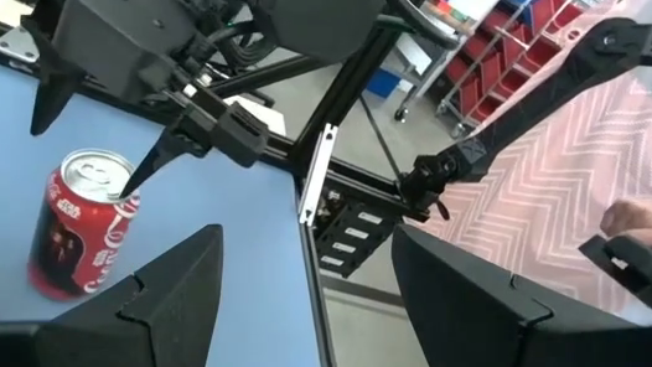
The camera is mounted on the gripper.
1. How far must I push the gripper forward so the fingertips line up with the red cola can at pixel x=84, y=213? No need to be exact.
15 centimetres
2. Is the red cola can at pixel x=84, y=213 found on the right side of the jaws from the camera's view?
no
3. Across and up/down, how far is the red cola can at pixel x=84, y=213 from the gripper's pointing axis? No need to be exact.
left: 14 centimetres; down: 7 centimetres
